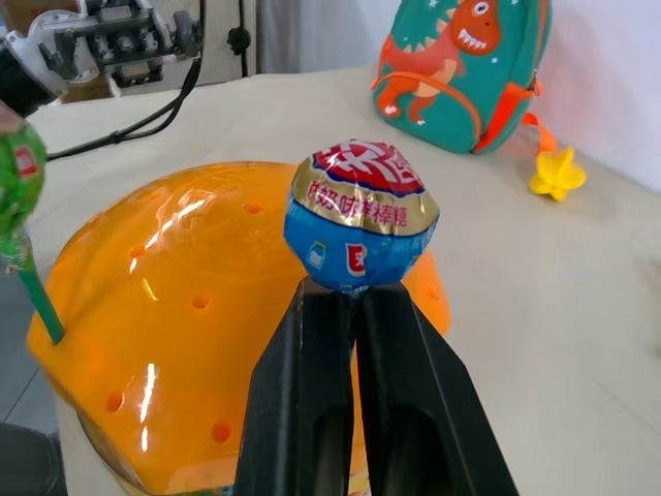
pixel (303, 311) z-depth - 72 mm
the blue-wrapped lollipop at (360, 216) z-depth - 71 mm
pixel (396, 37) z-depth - 647 mm
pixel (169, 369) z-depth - 120 mm
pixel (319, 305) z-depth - 74 mm
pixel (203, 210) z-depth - 154 mm
